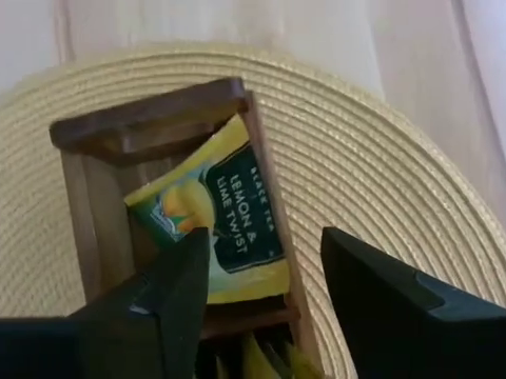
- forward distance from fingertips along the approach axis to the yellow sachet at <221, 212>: 0.9in
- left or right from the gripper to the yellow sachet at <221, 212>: left
